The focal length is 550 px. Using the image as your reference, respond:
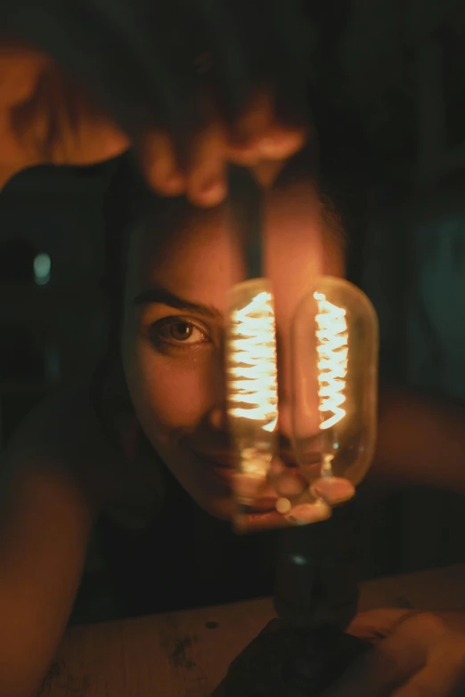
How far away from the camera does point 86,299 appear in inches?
20.0

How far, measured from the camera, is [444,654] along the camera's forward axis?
0.36 metres

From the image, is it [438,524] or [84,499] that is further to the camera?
[438,524]

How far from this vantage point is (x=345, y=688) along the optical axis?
36cm

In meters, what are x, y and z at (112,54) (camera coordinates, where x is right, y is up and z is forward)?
(-0.06, 0.15, 0.28)

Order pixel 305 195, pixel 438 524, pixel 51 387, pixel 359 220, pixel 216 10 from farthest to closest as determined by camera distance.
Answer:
1. pixel 438 524
2. pixel 51 387
3. pixel 359 220
4. pixel 305 195
5. pixel 216 10

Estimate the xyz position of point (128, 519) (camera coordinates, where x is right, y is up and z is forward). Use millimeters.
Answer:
(-105, -173, 559)

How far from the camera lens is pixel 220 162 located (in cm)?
31

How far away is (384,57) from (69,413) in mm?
424

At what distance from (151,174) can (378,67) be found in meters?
0.28

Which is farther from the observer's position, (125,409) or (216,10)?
(125,409)

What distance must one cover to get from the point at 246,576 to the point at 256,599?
0.17 feet

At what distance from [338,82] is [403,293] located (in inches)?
7.7

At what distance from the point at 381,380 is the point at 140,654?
307 mm

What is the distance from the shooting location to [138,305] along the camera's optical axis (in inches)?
17.3

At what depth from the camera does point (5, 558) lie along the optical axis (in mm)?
420

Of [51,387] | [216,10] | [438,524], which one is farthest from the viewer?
[438,524]

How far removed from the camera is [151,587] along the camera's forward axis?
599 mm

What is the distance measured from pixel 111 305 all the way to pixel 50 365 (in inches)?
3.6

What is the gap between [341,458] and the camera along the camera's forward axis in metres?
0.39

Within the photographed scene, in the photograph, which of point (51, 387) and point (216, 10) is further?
point (51, 387)

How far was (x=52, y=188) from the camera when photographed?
1.60 feet

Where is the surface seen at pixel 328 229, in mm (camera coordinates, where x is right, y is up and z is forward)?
(68, 85, 394)
